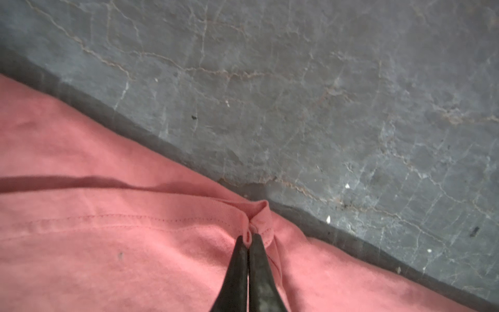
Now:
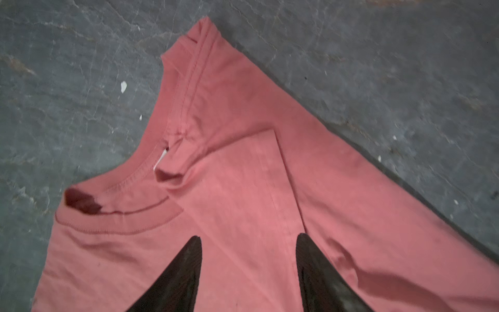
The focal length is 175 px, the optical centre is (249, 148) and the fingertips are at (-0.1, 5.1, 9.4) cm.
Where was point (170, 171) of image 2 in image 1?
out of view
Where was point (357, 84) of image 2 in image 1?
[282, 114]
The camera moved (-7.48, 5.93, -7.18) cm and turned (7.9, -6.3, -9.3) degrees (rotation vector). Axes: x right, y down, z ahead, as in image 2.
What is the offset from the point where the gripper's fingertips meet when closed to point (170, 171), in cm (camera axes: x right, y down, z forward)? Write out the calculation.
Same point in image 1: out of view, so can't triangulate
Depth by eye: about 16.9 cm
Right of the camera = (x - centre x) * depth / focal length = (170 - 249) * 16.9 / 175 = -7.6 cm
Down from the camera = (y - centre y) * depth / focal length = (171 - 148) * 16.9 / 175 = 2.2 cm
Offset = (right, down, depth) - fingertips = (-7.6, 2.2, 16.9) - (-0.1, 5.1, 9.4) = (-7.5, -2.9, 7.5) cm
Would closing now pinch that exact spot? no
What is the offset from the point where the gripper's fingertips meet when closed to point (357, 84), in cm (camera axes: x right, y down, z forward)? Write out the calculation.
Same point in image 1: (282, 114)
Lens distortion: small
Without the rotation = (282, 114) rotated by (-7.9, 6.3, 9.3) degrees = (305, 145)
Shift in y = 145 - 84 = 61 px
Pixels from centre = 145 - 148 = -3 px
Depth = (focal length * move down - pixels from centre * move ahead) / shift = (175 * 5.93 - (-3) * (-7.18)) / 61 = (1037.75 - 21.54) / 61 = 1016.21 / 61 = 16.7 cm
Right of the camera: about 10.3 cm
Down from the camera: about -5.8 cm
Offset = (right, down, depth) - fingertips = (10.3, -5.8, 16.7) - (-0.1, 5.1, 9.4) = (10.4, -10.9, 7.3) cm
Would closing now pinch that exact spot? no
